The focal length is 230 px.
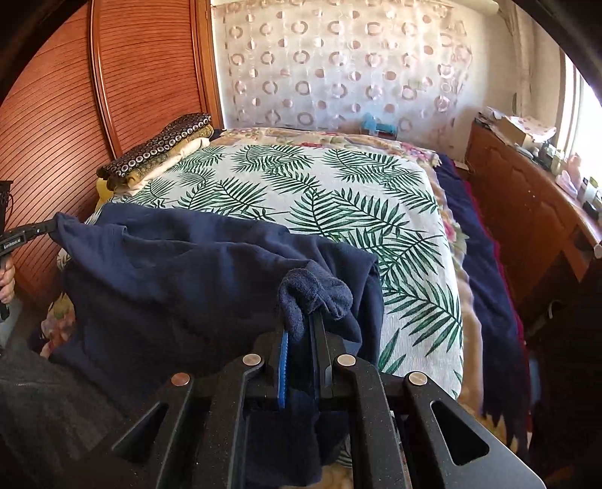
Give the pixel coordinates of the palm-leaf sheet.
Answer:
[339,195]

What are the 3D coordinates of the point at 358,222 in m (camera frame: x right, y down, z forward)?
(0.085, -0.052, 0.324)

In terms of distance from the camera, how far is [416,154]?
44.83 inches

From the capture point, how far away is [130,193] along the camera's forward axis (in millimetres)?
496

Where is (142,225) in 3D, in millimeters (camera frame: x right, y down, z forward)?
(-214, -46, 269)

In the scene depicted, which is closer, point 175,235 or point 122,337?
point 122,337

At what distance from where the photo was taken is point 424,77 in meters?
1.281

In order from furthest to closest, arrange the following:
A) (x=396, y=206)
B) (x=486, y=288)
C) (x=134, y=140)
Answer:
(x=134, y=140)
(x=486, y=288)
(x=396, y=206)

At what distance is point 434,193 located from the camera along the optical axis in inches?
34.14

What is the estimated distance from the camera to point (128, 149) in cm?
73.1

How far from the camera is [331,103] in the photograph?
173.0cm

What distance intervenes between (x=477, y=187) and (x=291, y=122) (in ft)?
5.706

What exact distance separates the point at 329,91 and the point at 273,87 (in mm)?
520

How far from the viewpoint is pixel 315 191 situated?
38.5 centimetres

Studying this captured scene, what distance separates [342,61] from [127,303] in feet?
7.083

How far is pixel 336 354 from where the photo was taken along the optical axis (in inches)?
3.21

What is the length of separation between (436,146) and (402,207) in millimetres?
1940

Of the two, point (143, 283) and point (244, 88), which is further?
point (244, 88)
